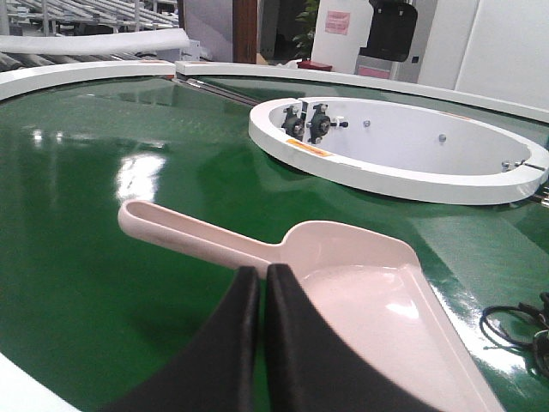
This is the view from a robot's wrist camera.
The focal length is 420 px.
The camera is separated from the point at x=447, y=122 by 108.3 cm.
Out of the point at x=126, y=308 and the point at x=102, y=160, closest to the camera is the point at x=126, y=308.
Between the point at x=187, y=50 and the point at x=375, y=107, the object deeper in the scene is the point at x=187, y=50.
